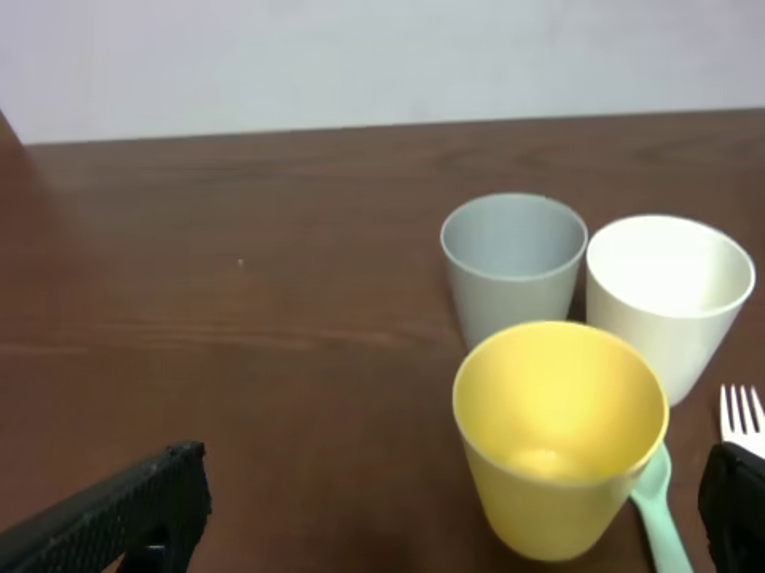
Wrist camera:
What is the depth gap between the gripper fingertips and the yellow cup at (560, 422), along the approach direction only? Tell me briefly.
=> 122 mm.
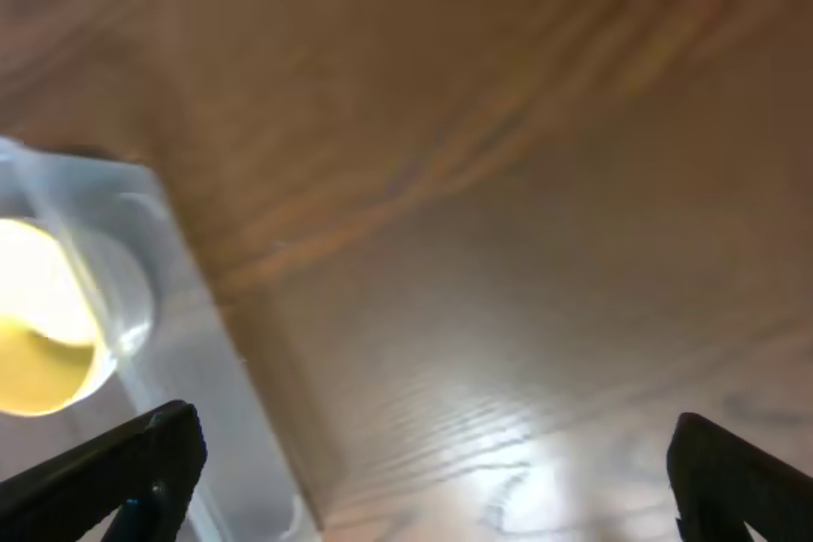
What is the depth gap between the gripper fingertips and the container at (217, 422), along the approach direction only? Tell me briefly.
=> 199 mm.
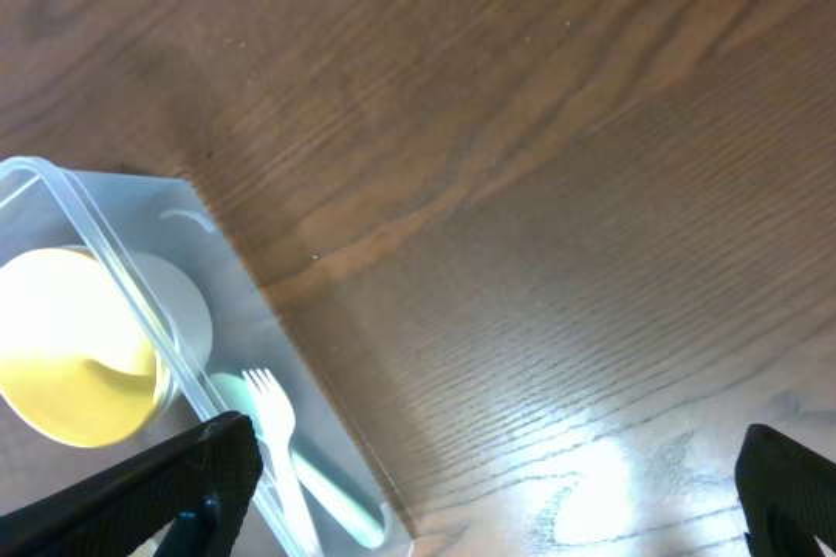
What is the depth gap between the gripper fingertips and the bowl at (70, 364), along the approach direction only? Tell me briefly.
=> 188 mm.
